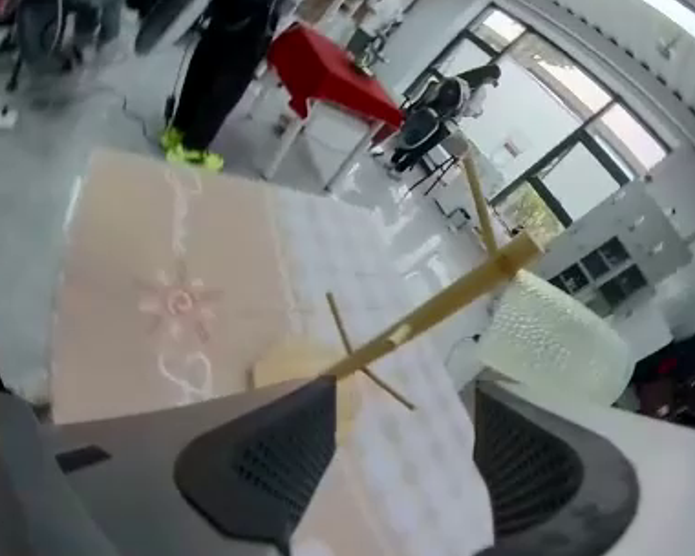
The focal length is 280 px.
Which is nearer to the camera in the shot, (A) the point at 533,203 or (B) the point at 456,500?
(B) the point at 456,500

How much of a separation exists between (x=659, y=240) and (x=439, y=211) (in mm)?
2331

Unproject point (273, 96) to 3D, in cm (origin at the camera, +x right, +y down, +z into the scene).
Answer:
(-77.6, -170.1, 236.0)

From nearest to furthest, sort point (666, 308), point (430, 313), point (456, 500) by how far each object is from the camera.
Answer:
point (430, 313) < point (456, 500) < point (666, 308)

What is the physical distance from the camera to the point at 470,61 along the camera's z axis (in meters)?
3.099

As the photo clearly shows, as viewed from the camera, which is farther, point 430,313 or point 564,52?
point 564,52

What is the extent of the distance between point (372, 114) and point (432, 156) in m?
1.948

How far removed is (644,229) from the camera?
1510 millimetres

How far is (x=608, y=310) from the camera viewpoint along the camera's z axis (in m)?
1.818

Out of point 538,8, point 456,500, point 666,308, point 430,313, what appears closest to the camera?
point 430,313

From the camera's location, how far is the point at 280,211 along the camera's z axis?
538 millimetres

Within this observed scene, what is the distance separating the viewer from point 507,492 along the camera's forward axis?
67mm

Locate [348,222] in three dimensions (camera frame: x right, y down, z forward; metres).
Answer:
(0.000, -0.130, 0.643)

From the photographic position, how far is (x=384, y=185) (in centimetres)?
264.7

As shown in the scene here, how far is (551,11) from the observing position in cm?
187.4

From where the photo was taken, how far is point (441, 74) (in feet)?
11.369

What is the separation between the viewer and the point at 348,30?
10.423 feet

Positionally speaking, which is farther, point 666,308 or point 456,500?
point 666,308

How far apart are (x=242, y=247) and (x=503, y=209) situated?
3509 mm

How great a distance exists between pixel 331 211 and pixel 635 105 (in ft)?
11.943

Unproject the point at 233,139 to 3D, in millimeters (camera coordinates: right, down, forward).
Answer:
(-805, -905, 1740)

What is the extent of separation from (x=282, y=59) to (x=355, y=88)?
51.1 centimetres

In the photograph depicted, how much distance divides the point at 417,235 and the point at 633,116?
9.621ft
